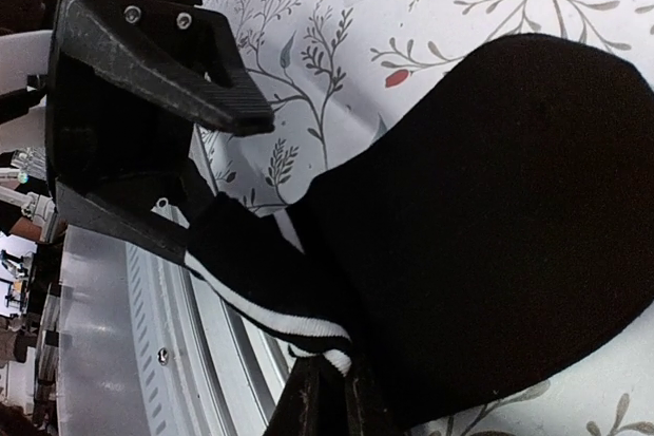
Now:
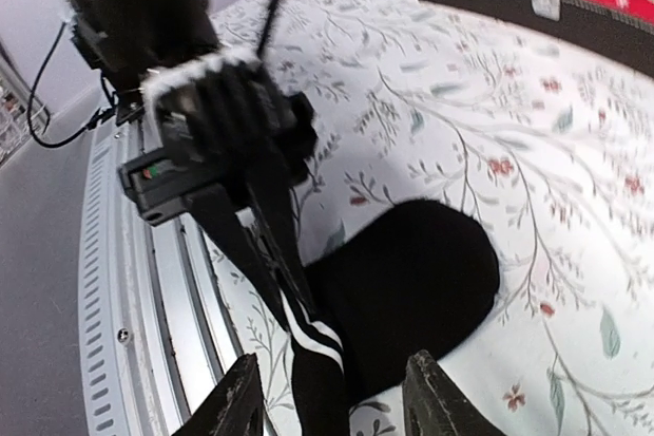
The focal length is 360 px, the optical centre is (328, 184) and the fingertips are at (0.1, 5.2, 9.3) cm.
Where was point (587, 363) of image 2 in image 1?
out of view
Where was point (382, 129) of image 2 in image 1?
out of view
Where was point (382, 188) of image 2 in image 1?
[427, 46]
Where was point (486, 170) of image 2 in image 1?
out of view
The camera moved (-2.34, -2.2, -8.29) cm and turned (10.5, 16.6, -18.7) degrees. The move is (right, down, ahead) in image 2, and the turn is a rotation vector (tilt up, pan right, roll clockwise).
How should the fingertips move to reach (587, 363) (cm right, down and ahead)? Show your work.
Match in image 1: out of view, so can't triangulate
Depth ~ 11.9 cm
Right of the camera ~ 11.7 cm
Down from the camera ~ 8.1 cm
Offset = (right, down, depth) - fingertips = (11.7, 8.1, 11.9) - (0.1, 5.2, 9.3) = (11.6, 2.9, 2.6) cm
Between the fingers? no
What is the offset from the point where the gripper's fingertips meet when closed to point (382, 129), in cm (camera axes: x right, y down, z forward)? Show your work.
Match in image 1: out of view, so can't triangulate
Depth ~ 25.5 cm
Right of the camera = (x - centre x) * depth / focal length = (382 - 328) * 25.5 / 360 = 3.8 cm
Down from the camera = (y - centre y) * depth / focal length = (129 - 184) * 25.5 / 360 = -3.9 cm
Offset = (right, down, depth) - fingertips = (3.8, -3.9, 25.5) - (0.1, 5.2, 9.3) = (3.7, -9.1, 16.2) cm
Between the fingers? no
